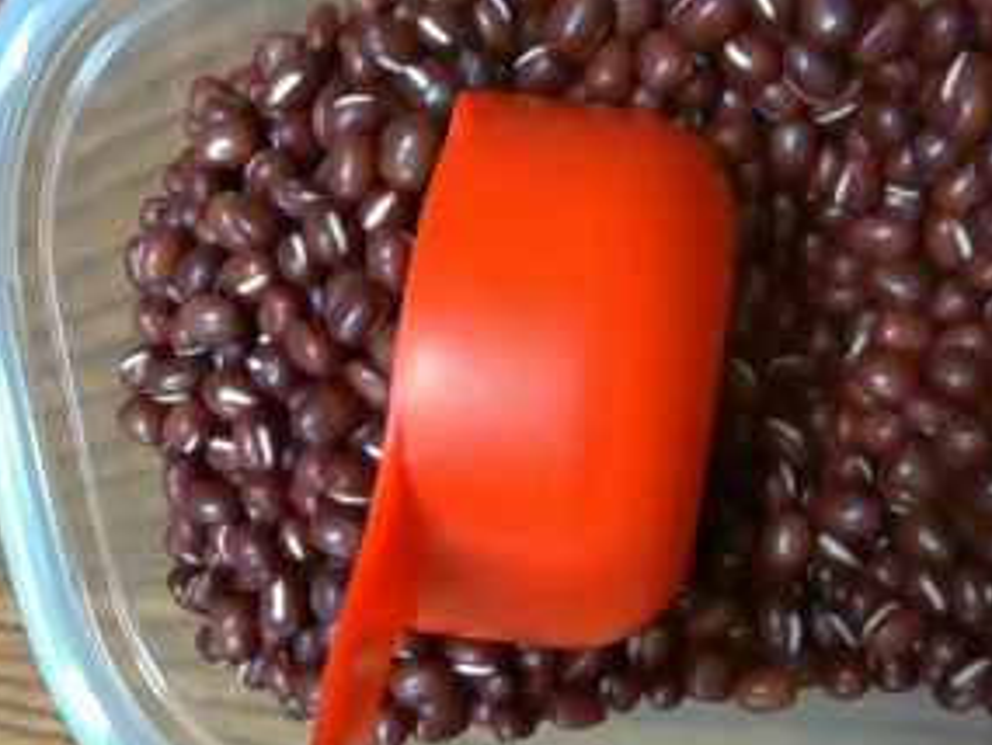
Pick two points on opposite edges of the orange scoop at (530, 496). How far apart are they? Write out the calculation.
Real span ≈ 3.2 cm
Edges: (380, 465), (694, 531)
Span in pixels = √((694 - 380)² + (531 - 465)²) = 321 px
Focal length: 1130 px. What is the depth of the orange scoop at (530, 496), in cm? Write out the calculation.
Depth = focal length · real span / span in pixels = 1130 · 3.2 / 321 = 11.3 cm
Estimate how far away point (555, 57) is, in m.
0.13
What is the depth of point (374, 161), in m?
0.13
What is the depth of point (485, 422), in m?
0.10
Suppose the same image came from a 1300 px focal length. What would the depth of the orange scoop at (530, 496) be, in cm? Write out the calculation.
Depth = focal length · real span / span in pixels = 1300 · 3.2 / 321 = 13.0 cm
